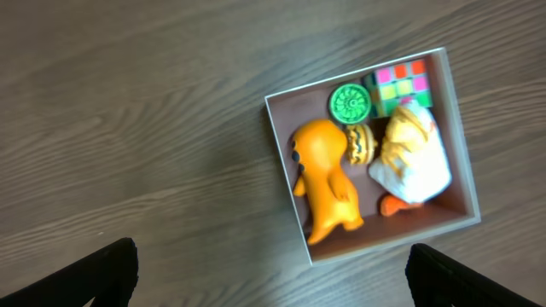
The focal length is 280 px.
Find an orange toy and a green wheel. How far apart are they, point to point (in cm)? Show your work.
Orange toy: at (319, 141), depth ≈ 32.0 cm
Green wheel: at (350, 101), depth ≈ 34.8 cm
Gap across the image ≈ 6.8 cm
Depth gap = 34.8 - 32.0 = 2.8 cm
Distance = √(gap across the image² + depth gap²) = √(6.8² + 2.8²) = 7.4 cm
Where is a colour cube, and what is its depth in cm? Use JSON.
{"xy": [397, 82], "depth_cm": 31.5}
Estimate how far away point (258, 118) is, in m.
0.377
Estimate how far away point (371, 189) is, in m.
0.385
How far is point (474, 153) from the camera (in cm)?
38.2
